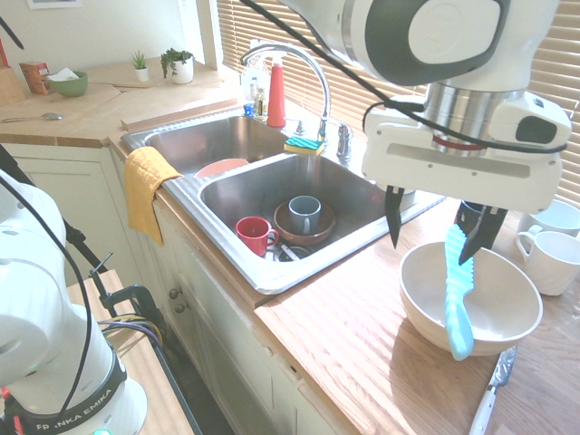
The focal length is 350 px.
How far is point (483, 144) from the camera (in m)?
0.344
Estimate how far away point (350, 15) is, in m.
0.279
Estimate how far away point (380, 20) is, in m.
0.252
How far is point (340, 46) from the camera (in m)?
0.323
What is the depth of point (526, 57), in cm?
29.3
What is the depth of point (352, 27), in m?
0.278
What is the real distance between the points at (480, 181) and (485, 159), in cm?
2.4
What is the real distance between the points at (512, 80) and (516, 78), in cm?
0.3
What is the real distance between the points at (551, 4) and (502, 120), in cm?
8.8
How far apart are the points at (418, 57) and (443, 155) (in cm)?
14.2
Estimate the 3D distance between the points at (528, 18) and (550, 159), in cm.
12.5
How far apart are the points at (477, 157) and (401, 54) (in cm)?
15.9
